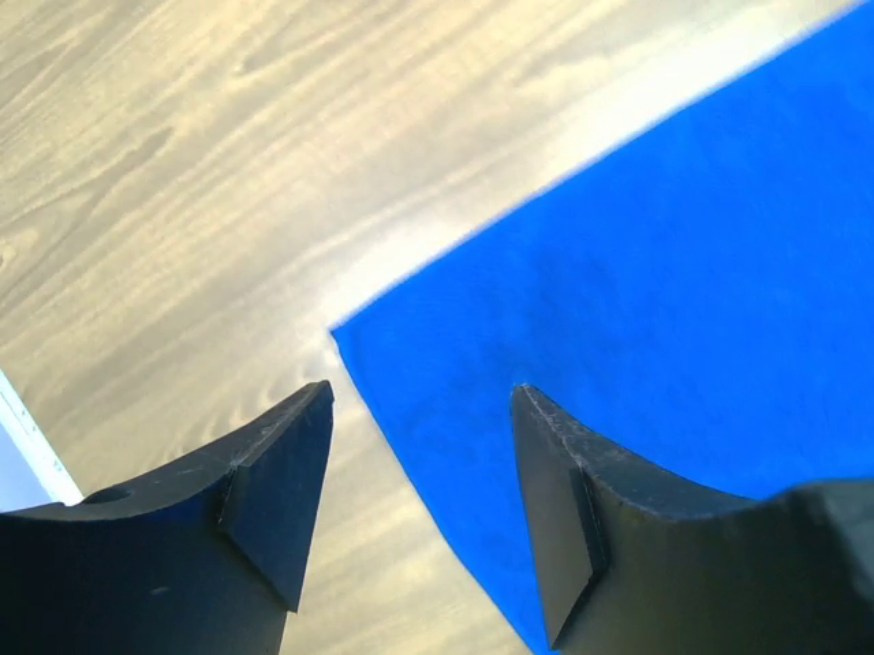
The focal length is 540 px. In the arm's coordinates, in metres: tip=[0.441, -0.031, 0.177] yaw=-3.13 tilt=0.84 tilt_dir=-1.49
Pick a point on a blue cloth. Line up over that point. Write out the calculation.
Blue cloth: at (680, 292)
Going straight down, the gripper lands at: (452, 349)
Error right in the image ≈ 0.128 m
Error up in the image ≈ 0.033 m
Image right, in the arm's axes = (cos(yaw), sin(yaw)) = (cos(-3.13), sin(-3.13)) = (-1.000, -0.012)
Image up, in the arm's axes = (-sin(yaw), cos(yaw)) = (0.012, -1.000)
Move = error right · image right + error up · image up = 0.128 · (-1.000, -0.012) + 0.033 · (0.012, -1.000) = (-0.128, -0.035) m
Goal = tip + move = (0.441, -0.031) + (-0.128, -0.035) = (0.313, -0.066) m
Length of the move = √((-0.128)² + (-0.035)²) = 0.133 m
Lined up to begin with (within 0.02 m)? 0.133 ≥ 0.02, so no
